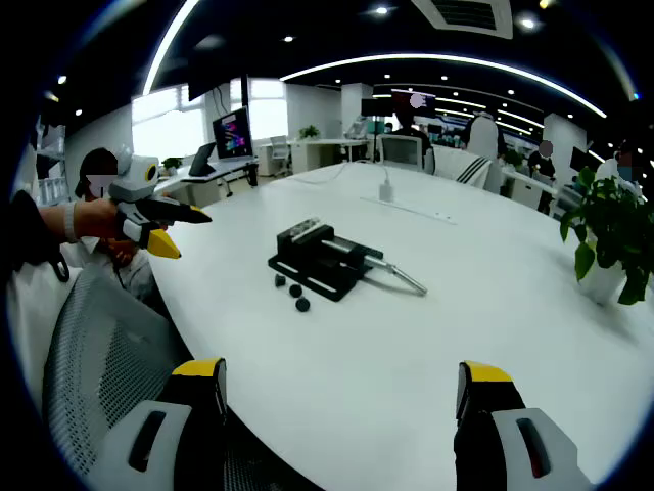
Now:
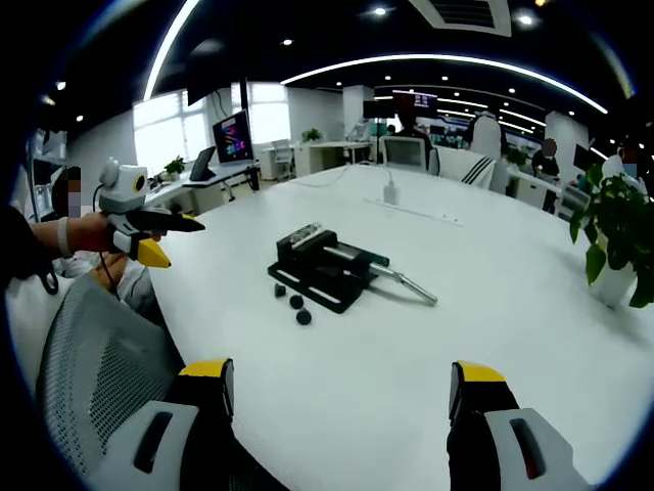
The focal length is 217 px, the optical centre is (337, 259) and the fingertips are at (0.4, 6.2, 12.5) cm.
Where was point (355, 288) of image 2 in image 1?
[350, 279]
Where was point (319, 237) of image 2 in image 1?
[317, 231]
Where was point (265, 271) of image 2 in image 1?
[265, 263]
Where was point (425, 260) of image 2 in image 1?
[418, 254]
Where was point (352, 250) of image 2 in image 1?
[348, 243]
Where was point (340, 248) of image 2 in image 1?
[337, 241]
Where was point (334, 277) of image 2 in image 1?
[331, 268]
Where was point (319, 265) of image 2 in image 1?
[317, 257]
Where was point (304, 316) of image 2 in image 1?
[303, 304]
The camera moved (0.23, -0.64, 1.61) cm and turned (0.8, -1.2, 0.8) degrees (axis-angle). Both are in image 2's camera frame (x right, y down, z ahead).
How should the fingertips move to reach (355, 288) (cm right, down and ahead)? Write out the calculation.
In image 1: (350, 279)
Lens distortion: small
Corrected for the turn = (350, 279) rotated by (-0.8, 1.2, -0.8) degrees = (355, 282)
Shift in y = 282 − 288 = -6 px, too small to triangulate
Depth by eye ≈ 27.2 cm
Right of the camera ≈ 2.2 cm
Down from the camera ≈ 3.8 cm
From the fingertips = (right, down, depth) − fingertips = (2.2, 3.8, 27.2) − (0.4, 6.2, 12.5) = (1.8, -2.4, 14.7) cm
Between the fingers? no
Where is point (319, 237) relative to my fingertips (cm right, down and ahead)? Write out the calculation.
In image 1: (317, 231)
Lens distortion: small
Corrected for the turn = (317, 231) rotated by (-0.8, 1.2, -0.8) degrees = (321, 234)
Shift in y = 234 − 237 = -3 px, too small to triangulate
Depth by eye ≈ 33.4 cm
Right of the camera = (x − centre x) × depth ÷ focal length = (319 − 337) × 33.4 ÷ 217 = -2.8 cm
Down from the camera = (y − centre y) × depth ÷ focal length = (237 − 259) × 33.4 ÷ 217 = -3.4 cm
From the fingertips = (right, down, depth) − fingertips = (-2.8, -3.4, 33.4) − (0.4, 6.2, 12.5) = (-3.2, -9.6, 20.9) cm
Between the fingers? no
